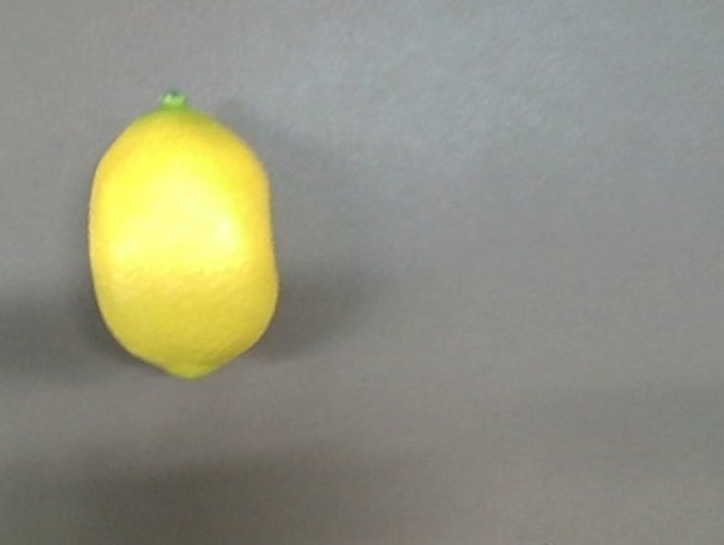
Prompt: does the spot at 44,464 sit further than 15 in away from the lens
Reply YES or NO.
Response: NO.

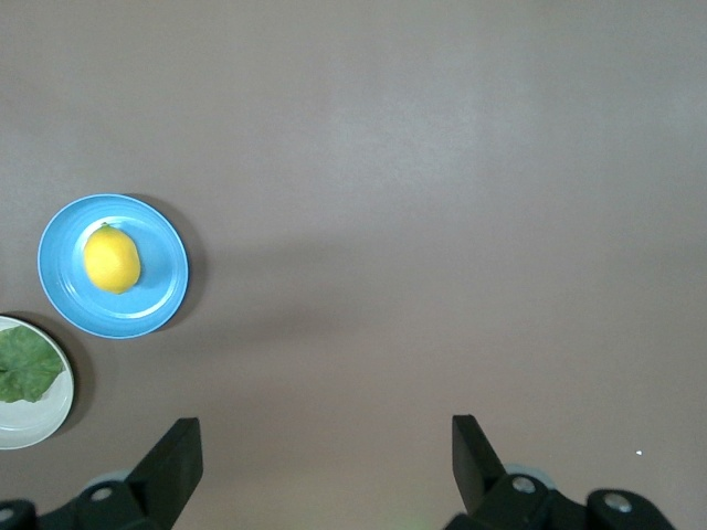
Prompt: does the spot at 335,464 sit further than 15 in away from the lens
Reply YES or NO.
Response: YES.

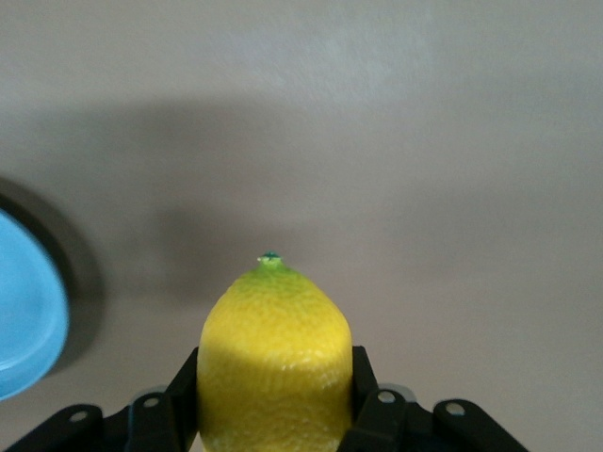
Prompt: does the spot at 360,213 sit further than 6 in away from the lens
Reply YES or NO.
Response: YES.

